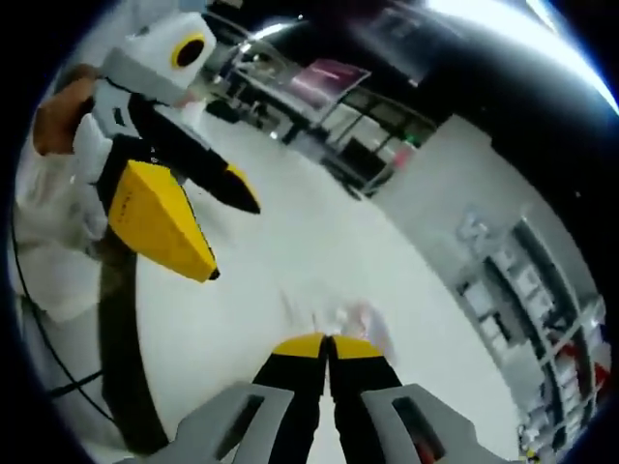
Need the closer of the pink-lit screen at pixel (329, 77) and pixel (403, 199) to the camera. Looks like the pink-lit screen at pixel (329, 77).
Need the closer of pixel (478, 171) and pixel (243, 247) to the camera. Looks like pixel (243, 247).
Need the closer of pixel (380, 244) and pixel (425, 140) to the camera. Looks like pixel (380, 244).
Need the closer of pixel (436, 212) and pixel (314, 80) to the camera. Looks like pixel (314, 80).
